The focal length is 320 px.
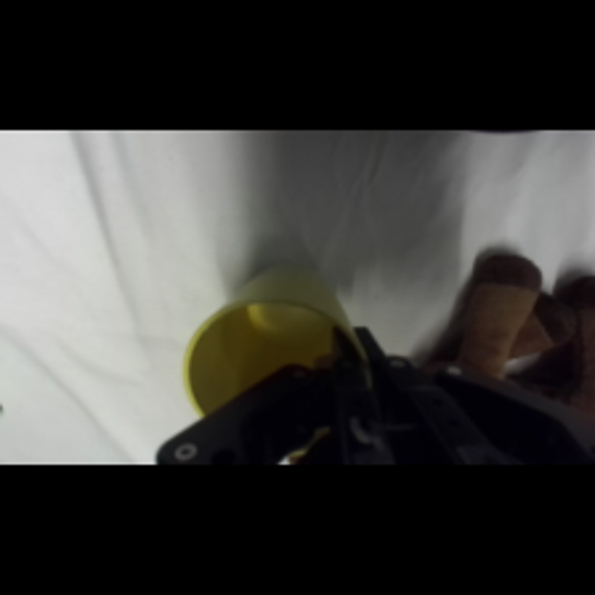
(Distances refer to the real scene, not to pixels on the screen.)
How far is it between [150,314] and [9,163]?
0.378 feet

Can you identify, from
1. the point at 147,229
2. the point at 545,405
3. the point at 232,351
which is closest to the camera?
the point at 545,405

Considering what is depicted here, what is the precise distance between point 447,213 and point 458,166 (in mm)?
26

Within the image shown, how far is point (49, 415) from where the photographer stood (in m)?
0.251

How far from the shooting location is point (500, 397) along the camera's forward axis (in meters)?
0.101

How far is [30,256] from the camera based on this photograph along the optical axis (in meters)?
0.205

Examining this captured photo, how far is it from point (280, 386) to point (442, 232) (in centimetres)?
14.5

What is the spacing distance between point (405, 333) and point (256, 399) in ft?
0.476

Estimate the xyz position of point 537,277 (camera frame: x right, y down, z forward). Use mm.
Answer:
(135, -14, 181)

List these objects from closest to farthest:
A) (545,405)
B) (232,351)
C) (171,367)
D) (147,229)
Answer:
1. (545,405)
2. (232,351)
3. (147,229)
4. (171,367)

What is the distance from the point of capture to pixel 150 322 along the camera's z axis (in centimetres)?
22.0

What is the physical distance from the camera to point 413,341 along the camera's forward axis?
0.721ft

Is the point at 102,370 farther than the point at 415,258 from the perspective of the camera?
Yes

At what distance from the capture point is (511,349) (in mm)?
196

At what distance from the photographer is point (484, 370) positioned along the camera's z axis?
182 millimetres

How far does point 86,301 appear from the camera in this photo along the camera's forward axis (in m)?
0.215

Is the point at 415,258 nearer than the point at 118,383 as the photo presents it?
Yes

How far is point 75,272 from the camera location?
20.8cm

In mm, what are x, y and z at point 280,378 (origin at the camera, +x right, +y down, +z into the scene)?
(-6, 27, 111)

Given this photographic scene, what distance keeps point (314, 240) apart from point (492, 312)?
0.110m

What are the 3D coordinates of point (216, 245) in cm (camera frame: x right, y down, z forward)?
(-5.1, -3.5, 19.9)

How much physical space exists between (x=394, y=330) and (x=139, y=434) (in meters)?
0.214
